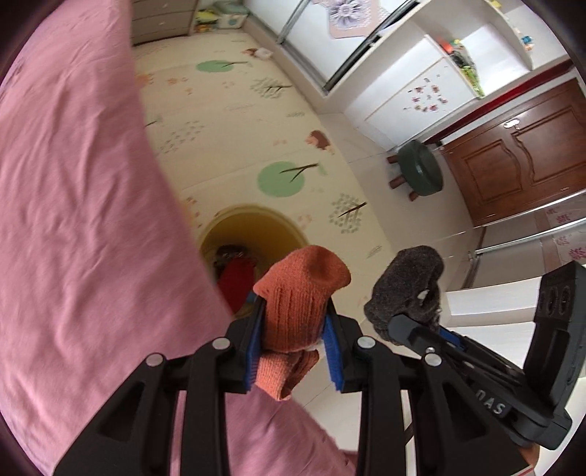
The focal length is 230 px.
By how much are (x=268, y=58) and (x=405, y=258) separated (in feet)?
4.852

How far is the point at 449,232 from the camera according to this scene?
4.950ft

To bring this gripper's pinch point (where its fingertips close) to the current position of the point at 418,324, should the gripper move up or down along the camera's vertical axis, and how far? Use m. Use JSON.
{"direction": "down", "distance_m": 0.019}

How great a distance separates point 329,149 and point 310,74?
0.475 meters

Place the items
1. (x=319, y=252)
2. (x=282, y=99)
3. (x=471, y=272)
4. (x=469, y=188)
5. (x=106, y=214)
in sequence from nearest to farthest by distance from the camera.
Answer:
(x=319, y=252), (x=106, y=214), (x=282, y=99), (x=471, y=272), (x=469, y=188)

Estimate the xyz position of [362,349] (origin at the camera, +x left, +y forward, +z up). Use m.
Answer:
(-0.026, 0.075, -0.038)

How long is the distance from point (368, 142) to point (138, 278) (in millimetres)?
1385

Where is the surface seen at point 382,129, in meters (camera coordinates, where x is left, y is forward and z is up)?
(-0.527, 1.127, 0.689)

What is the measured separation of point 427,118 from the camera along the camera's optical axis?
0.921 metres

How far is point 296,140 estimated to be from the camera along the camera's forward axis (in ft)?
3.131

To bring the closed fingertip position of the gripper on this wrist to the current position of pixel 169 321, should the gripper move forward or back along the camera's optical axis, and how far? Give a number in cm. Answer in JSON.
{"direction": "forward", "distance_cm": 3.9}

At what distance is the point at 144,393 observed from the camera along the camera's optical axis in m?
0.048

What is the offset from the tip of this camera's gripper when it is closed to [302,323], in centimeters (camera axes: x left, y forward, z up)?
(-0.4, -3.5, 0.1)

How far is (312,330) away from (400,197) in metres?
1.353

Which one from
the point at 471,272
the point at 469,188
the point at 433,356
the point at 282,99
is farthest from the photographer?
the point at 469,188

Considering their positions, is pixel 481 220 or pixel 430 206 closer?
pixel 430 206

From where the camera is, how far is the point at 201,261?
224 mm

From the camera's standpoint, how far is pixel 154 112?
669 mm

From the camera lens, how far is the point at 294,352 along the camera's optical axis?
0.102m

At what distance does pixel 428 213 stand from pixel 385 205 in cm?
50.7

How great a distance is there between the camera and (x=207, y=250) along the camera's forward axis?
65.9cm

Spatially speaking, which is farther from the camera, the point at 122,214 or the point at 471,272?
the point at 471,272

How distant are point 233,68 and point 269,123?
0.448m

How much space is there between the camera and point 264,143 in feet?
2.857

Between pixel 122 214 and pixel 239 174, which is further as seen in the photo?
pixel 239 174

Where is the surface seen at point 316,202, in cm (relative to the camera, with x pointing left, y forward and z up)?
(-9.4, 92.1, 18.3)

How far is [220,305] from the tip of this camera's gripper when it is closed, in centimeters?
12.1
